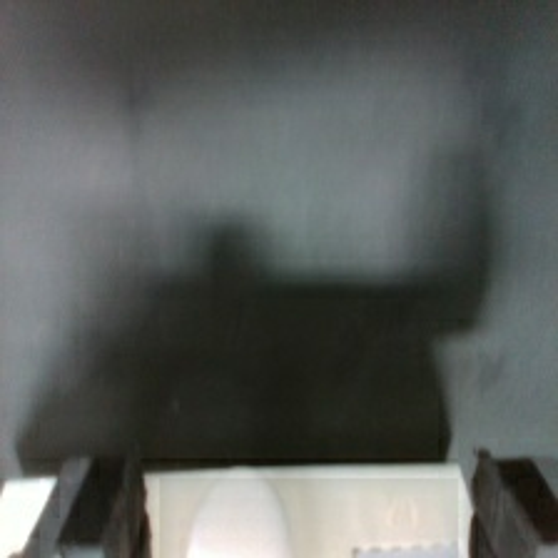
[request] From the surface at 140,357, how far is the surface at 170,158? Answer in a sentence.
[reply] The segment joining the surface at 140,357 and the surface at 170,158 has a length of 2.9 cm.
[request] Along the viewing direction, how far away is the surface at 300,66? Answer in a sentence.
[reply] In this image, the depth of the surface at 300,66 is roughly 6.8 cm.
[request] Give an estimate of the distance between the surface at 521,347 and the surface at 437,165. Answer in a sentence.
[reply] Taking depth into account, the surface at 521,347 and the surface at 437,165 are 3.9 cm apart.
[request] What's nearer the camera in this picture, the surface at 93,48 or the surface at 521,347? Answer in a sentence.
[reply] Of the surface at 93,48 and the surface at 521,347, the shallower in depth is the surface at 93,48.
[request] Depth reading at the surface at 335,447? Answer in a sentence.
[reply] The range from the camera to the surface at 335,447 is 9.5 cm.
[request] I'd like the distance from the camera to the surface at 170,158. Answer in a sentence.
[reply] Relative to the camera, the surface at 170,158 sits at a depth of 7.1 cm.
[request] Need depth of the surface at 437,165 from the camera. Answer in a sentence.
[reply] The surface at 437,165 is at a depth of 7.6 cm.
[request] How long would a straight line from the surface at 93,48 to the surface at 335,447 be? Answer in a sentence.
[reply] The 3D distance between the surface at 93,48 and the surface at 335,447 comes to 6.9 cm.
